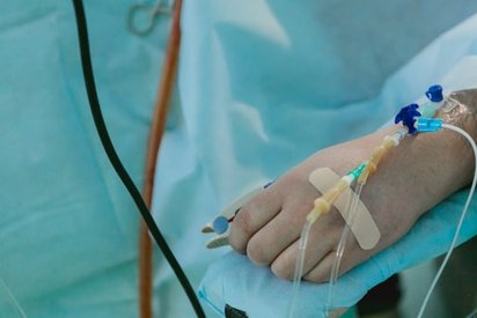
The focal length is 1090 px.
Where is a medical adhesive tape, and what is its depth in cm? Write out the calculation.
Position in the image: (342, 205)
Edge pixels: (316, 169), (376, 243)
Apparent size = √((376 - 316)² + (243 - 169)²) = 95 px
Actual size ≈ 6.8 cm
Distance from the camera = focal length · actual size / apparent size = 1090 · 6.8 / 95 = 78.0 cm
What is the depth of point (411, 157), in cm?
81.6
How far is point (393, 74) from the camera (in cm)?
100.9
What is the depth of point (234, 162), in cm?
94.4
